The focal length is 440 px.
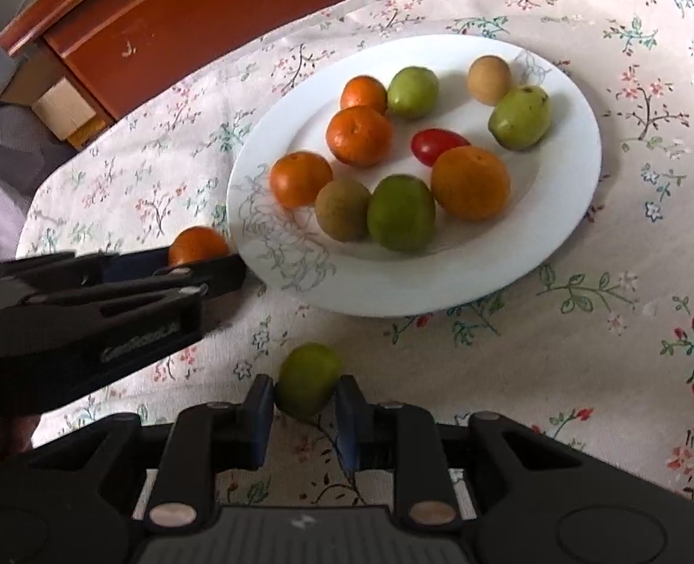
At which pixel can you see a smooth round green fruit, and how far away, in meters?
(308, 380), 0.136 meters

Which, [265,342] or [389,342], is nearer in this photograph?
[389,342]

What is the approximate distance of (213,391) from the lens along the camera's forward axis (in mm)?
198

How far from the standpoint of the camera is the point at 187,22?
32.2 cm

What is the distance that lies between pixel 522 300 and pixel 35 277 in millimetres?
214

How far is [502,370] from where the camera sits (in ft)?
0.531

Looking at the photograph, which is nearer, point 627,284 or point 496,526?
point 496,526

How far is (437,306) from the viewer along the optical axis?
0.559 feet

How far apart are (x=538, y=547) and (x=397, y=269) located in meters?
0.148

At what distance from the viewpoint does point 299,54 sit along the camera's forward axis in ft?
1.045

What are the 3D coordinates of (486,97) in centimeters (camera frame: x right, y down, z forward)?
(7.8, -10.0, 21.9)

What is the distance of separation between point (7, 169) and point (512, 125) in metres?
0.602

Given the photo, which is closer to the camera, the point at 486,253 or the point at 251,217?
the point at 486,253

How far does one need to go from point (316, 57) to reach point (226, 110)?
8.5 centimetres

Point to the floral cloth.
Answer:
(633, 310)

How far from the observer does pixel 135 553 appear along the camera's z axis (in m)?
0.045

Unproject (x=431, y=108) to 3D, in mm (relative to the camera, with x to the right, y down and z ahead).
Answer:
(49, -98, 233)

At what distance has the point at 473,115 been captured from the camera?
229 millimetres

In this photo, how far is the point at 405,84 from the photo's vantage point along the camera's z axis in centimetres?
22.8
